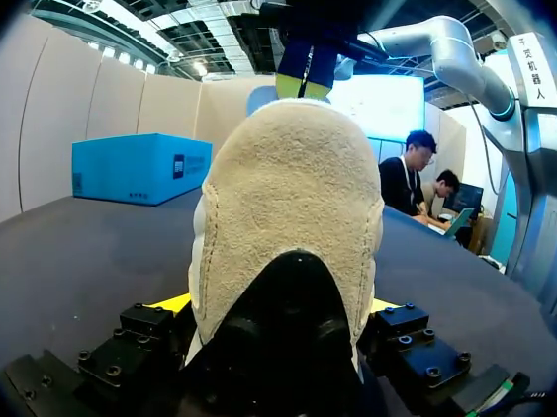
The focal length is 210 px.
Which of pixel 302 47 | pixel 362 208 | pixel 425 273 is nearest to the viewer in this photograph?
pixel 362 208

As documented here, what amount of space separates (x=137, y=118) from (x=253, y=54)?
3780 mm

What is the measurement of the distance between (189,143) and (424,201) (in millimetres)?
1856

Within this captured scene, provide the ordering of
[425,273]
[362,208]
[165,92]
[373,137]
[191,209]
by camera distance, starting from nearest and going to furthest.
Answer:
1. [362,208]
2. [425,273]
3. [191,209]
4. [373,137]
5. [165,92]

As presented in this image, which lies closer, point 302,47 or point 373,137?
point 302,47

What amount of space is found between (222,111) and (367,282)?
9.034 feet

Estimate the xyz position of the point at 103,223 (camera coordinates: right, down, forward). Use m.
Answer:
(-0.266, 0.020, 0.235)

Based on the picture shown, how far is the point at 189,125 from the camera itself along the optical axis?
2.45m

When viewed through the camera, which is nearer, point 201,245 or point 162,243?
point 201,245

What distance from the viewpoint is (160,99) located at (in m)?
2.04

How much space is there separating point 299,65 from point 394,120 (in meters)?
1.79

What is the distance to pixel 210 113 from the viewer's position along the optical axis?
96.06 inches

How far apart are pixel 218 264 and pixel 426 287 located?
22.9 centimetres

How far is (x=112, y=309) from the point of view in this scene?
9.9cm

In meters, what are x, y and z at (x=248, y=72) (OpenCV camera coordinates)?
(-0.727, -3.413, 4.405)

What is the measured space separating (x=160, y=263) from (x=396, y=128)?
73.85 inches

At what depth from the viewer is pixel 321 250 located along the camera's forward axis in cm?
5.7

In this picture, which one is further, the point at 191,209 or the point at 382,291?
the point at 191,209

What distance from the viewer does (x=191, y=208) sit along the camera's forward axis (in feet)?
1.23

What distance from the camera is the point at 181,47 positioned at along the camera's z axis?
3.55 m

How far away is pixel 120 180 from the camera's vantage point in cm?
34.1

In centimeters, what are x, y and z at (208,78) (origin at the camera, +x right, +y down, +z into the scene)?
(-180.9, -341.1, 447.4)

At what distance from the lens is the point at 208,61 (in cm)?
414.0
